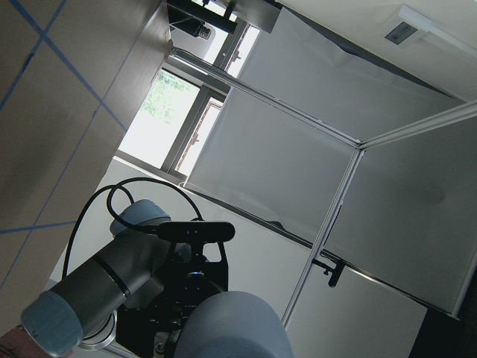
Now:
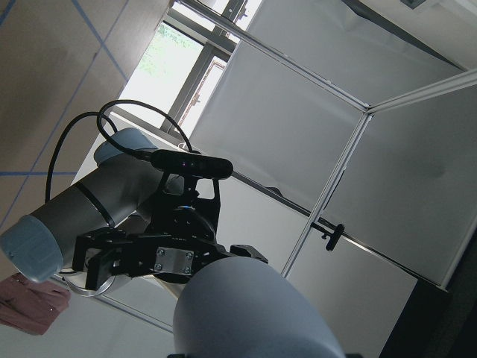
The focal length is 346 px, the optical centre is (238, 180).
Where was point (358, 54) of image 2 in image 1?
[350, 88]
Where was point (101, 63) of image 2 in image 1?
[100, 118]
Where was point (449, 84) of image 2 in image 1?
[432, 122]
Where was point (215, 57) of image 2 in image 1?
[211, 98]
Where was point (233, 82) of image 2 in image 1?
[230, 121]
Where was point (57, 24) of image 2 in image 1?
[57, 92]
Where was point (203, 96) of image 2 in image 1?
[201, 135]
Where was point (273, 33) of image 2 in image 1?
[266, 72]
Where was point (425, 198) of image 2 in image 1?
[428, 224]
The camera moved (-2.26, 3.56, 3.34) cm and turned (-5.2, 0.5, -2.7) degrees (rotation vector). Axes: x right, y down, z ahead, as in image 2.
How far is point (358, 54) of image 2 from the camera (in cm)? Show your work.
In image 1: (350, 88)
Lens distortion: small
Without the rotation = (350, 88) rotated by (5.2, -0.5, 2.7) degrees = (355, 59)
Parallax in y = 59 - 54 = 5 px, too small to triangulate
Depth by eye: about 300.2 cm
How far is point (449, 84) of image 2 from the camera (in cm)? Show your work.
In image 1: (432, 122)
Lens distortion: small
Without the rotation = (432, 122) rotated by (5.2, -0.5, 2.7) degrees = (435, 99)
Parallax in y = 99 - 84 = 15 px
Pixels from centre = 99 - 180 = -81 px
Depth = (focal length * move down - pixels from centre * move ahead) / parallax = (346 * 3.56 - (-81) * 3.34) / 15 = (1231.76 - (-270.54)) / 15 = 1502.3 / 15 = 100.2 cm
